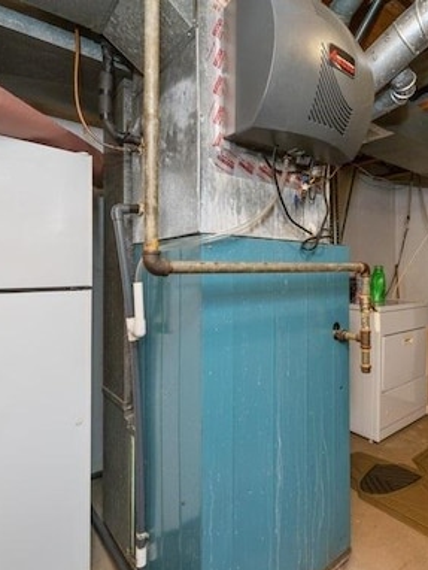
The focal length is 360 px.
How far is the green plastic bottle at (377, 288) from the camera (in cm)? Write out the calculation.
Opposite edges: (378, 265), (378, 307)
Real size ≈ 33.6 cm
Apparent size = 307 - 265 = 42 px
Distance = focal length × real size / apparent size = 360 × 33.6 / 42 = 288.0 cm
